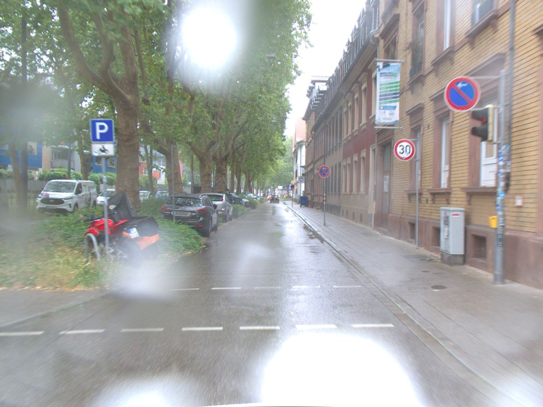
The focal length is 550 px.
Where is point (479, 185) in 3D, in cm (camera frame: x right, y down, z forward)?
(455, -39, 1187)

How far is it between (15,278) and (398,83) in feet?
44.1

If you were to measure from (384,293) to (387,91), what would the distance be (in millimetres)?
10697

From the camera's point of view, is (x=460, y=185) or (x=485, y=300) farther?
(x=460, y=185)

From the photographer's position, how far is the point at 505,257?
32.8 feet

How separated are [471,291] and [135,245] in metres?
6.64

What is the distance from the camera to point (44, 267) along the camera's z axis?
32.8 feet

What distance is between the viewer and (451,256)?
12001mm

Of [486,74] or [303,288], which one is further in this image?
[486,74]

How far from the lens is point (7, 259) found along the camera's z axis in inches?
393

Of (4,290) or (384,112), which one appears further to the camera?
(384,112)

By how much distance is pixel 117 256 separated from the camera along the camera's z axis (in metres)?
11.4

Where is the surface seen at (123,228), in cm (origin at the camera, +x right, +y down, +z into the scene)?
(-311, 51, 1159)

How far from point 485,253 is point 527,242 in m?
2.54

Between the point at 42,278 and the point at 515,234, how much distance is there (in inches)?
327

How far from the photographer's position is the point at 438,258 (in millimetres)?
13298

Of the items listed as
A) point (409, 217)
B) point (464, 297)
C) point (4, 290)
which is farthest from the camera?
point (409, 217)

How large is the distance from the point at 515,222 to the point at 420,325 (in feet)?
12.6

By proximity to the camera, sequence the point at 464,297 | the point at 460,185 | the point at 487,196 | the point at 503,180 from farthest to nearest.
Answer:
the point at 460,185 > the point at 487,196 > the point at 503,180 > the point at 464,297

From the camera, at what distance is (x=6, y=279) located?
9.64 m

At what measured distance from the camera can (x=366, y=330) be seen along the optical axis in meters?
6.69

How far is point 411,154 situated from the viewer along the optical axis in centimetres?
1533

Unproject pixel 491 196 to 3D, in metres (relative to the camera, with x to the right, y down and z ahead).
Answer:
(4.45, -0.14, 10.95)
